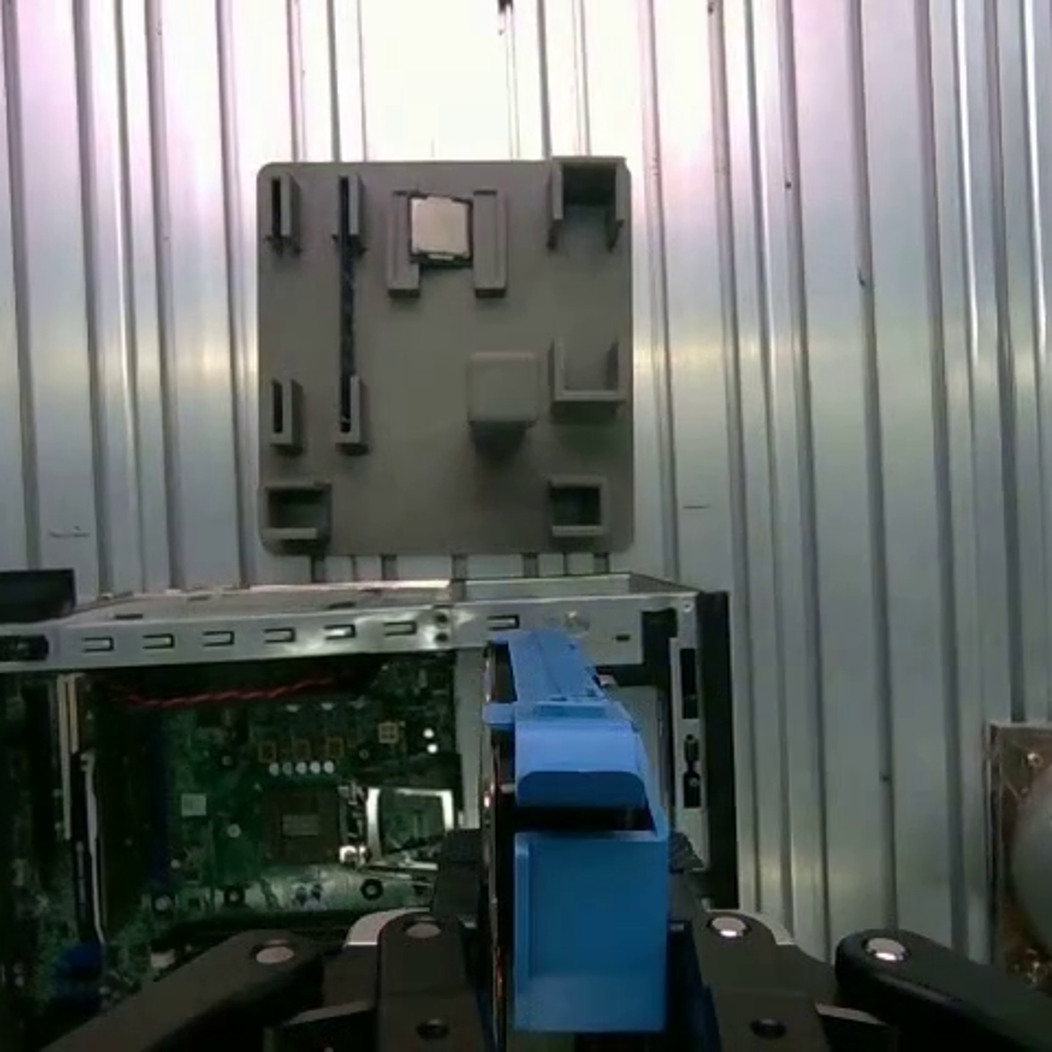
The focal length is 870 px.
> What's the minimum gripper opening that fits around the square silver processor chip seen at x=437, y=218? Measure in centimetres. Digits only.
3.3
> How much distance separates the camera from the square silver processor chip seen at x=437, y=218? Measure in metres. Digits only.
0.474
